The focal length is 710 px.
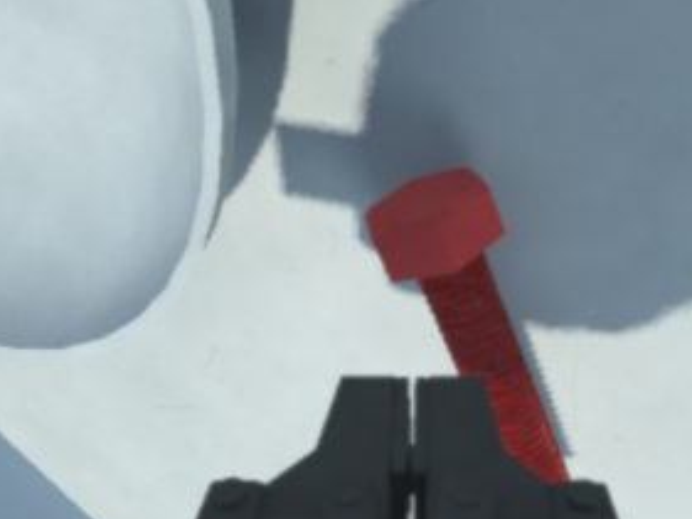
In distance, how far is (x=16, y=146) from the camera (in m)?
0.194

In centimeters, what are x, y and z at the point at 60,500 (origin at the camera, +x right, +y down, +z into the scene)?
(-75.9, 65.2, 195.6)

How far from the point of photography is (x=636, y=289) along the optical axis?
0.147 meters

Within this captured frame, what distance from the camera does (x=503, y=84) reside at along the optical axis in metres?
0.137

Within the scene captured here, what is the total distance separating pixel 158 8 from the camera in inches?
6.07

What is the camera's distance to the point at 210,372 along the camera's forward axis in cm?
22.1

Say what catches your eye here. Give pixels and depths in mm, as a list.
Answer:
- bolt (466, 301): 143 mm
- bowl (8, 82): 184 mm

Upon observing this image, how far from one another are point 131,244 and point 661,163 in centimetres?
11.9

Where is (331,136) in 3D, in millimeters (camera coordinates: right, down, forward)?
(-3, -27, 159)

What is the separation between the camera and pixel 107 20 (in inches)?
6.39

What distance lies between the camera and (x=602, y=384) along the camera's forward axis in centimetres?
16.3

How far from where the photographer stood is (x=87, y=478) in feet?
0.946
